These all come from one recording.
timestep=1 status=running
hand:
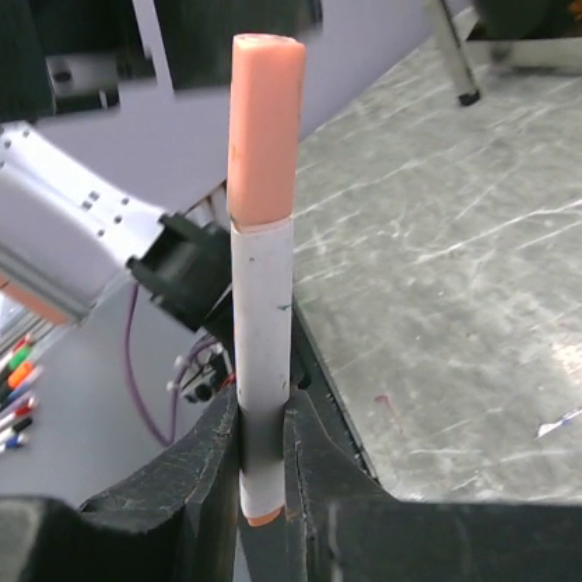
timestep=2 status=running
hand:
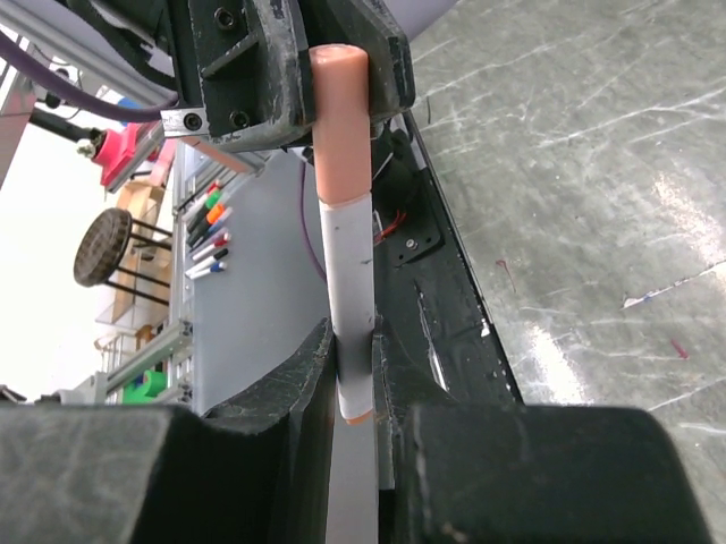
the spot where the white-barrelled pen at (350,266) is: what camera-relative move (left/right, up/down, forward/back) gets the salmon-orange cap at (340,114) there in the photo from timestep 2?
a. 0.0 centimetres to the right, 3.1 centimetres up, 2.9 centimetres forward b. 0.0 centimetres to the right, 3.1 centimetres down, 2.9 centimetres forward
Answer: b
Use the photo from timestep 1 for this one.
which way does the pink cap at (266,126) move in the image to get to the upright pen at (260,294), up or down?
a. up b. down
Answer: b
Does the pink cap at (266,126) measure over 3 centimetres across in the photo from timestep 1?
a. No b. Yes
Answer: a
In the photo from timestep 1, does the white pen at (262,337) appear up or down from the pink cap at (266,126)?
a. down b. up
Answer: a
